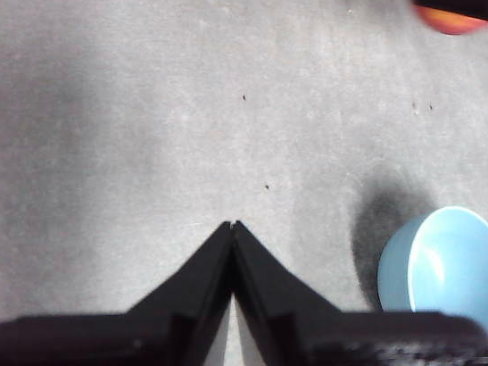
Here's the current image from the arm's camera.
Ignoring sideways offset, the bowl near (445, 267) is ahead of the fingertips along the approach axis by 19 centimeters.
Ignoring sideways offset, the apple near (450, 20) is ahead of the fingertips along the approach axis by 21 centimeters.
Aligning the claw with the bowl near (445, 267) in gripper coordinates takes 18 centimeters to the right and 15 centimeters down.
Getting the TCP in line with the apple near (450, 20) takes 16 centimeters to the right and 6 centimeters up.
